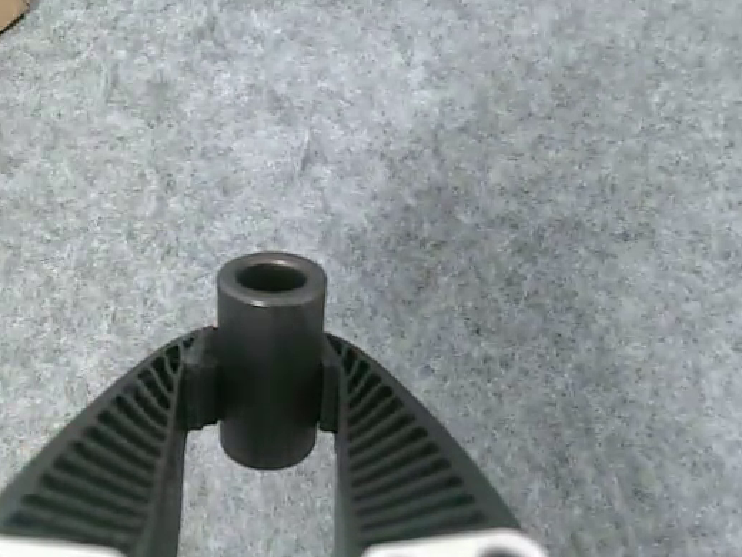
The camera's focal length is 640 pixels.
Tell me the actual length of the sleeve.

4.2 cm

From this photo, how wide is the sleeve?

1.9 cm

